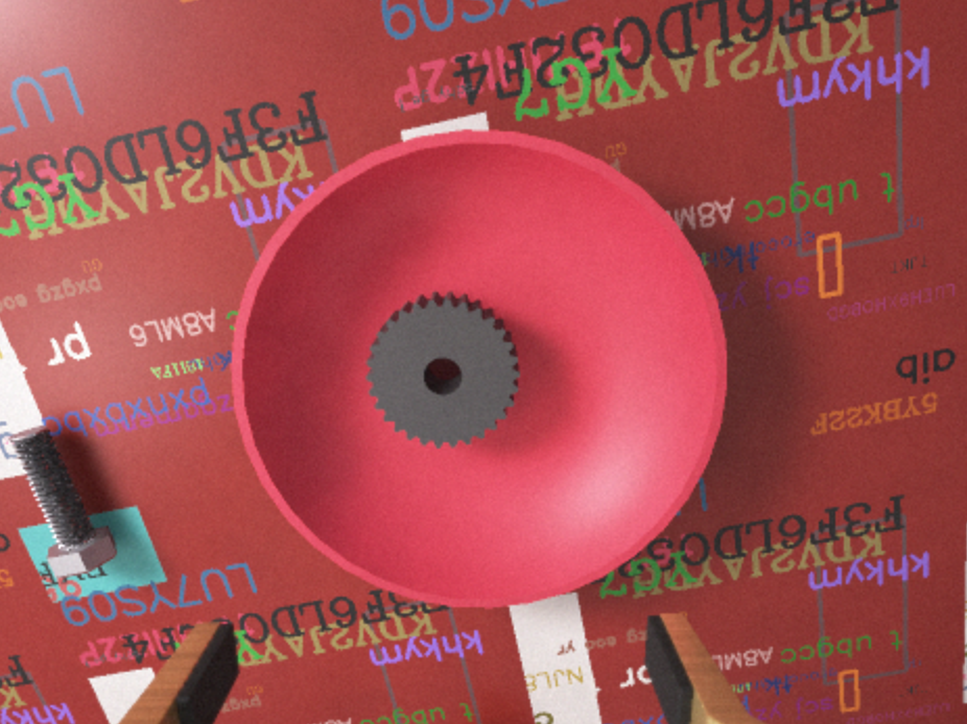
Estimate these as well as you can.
Q: The gear: offset from the fingertips, in the hand frame (centimeters)? Roughly is fine.
A: left: 1 cm, then up: 2 cm, then forward: 9 cm
Q: What left/right and up/down correction puts the bowl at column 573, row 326 dead ahead of the jaws (centimeters)? Roughly is fine.
A: right: 4 cm, then up: 4 cm
Q: Is the bolt at column 61, row 505 left or right of the robot hand?
A: left
Q: The spot at column 523, row 520 within 5.7 cm of the fingers' ends? Answer yes or no.
A: no
